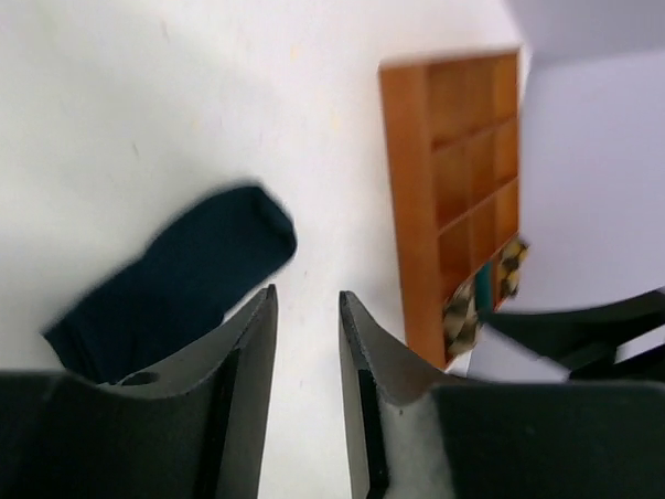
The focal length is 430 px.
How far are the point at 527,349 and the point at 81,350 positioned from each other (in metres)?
0.295

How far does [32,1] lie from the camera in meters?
0.207

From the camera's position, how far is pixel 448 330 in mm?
511

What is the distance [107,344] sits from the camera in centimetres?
24.9

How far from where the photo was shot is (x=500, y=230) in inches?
24.38

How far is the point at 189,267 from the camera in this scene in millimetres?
285

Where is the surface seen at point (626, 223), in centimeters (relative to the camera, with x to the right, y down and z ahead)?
(43.7, -3.8, 64.3)

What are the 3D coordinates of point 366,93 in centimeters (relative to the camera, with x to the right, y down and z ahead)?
(3.3, -15.0, 41.5)

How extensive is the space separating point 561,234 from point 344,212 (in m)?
0.454

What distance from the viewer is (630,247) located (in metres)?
0.633

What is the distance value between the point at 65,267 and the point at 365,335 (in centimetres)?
20.4

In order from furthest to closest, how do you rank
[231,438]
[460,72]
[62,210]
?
[460,72] > [62,210] > [231,438]

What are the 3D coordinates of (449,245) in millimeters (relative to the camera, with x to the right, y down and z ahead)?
(144, -5, 535)

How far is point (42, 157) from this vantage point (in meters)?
0.218

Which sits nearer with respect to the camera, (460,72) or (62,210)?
(62,210)

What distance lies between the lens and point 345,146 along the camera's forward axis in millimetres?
402

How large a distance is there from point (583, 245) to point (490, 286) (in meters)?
0.208

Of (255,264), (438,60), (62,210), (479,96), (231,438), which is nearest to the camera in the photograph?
(231,438)

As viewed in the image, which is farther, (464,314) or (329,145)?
(464,314)

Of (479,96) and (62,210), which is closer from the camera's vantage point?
(62,210)

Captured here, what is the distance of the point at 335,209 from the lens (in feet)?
1.320

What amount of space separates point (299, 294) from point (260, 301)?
25.1 centimetres

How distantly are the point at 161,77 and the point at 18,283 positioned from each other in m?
0.142
